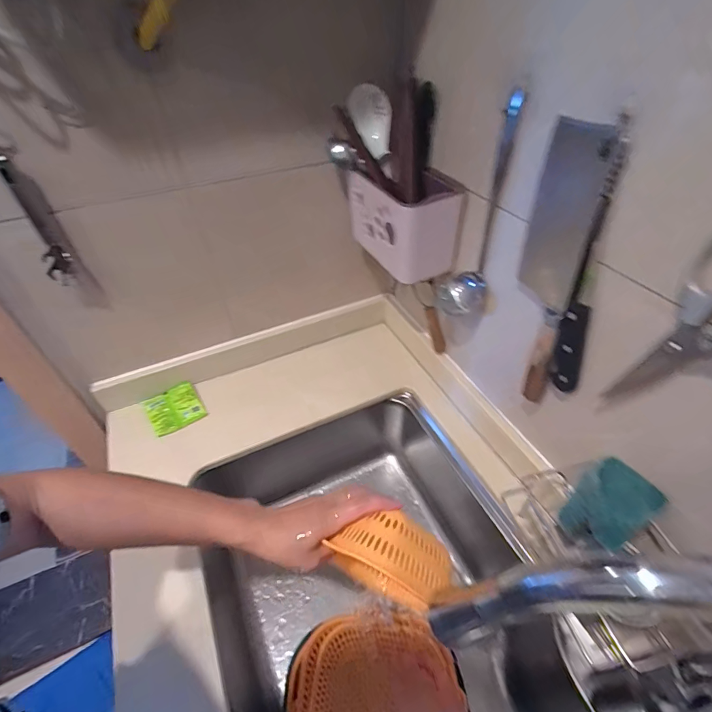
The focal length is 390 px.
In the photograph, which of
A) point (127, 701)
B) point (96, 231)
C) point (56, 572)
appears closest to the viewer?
point (127, 701)

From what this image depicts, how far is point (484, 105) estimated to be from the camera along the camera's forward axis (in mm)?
535

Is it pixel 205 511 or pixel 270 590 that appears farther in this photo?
pixel 270 590

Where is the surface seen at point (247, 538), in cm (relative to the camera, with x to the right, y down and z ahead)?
(-10.2, 17.1, 36.2)

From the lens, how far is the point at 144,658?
0.46 meters

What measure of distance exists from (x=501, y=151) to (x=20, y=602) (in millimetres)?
1804

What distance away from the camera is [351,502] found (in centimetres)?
37.5

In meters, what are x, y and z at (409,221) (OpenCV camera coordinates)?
(0.070, -0.177, 0.510)

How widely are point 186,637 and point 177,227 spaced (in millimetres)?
573

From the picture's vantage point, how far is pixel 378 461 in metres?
0.84

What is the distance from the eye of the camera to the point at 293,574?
27.45 inches

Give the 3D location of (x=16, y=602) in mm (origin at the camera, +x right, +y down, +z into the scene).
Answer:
(-1091, 793, 1243)

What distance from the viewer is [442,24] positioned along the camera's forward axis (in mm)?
467

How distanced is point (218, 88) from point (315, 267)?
14.46 inches

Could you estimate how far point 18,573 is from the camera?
1.25 meters

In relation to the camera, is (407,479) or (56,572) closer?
(407,479)

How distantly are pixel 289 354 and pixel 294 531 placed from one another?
48.2 cm

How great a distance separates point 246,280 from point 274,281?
0.202 ft

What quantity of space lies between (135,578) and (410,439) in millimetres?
537

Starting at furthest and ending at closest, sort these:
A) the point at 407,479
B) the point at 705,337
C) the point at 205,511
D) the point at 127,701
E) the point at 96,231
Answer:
the point at 407,479 > the point at 96,231 > the point at 127,701 > the point at 205,511 > the point at 705,337

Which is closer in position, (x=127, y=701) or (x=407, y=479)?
(x=127, y=701)

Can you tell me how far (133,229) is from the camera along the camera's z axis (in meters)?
0.57

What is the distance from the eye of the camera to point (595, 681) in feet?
1.41
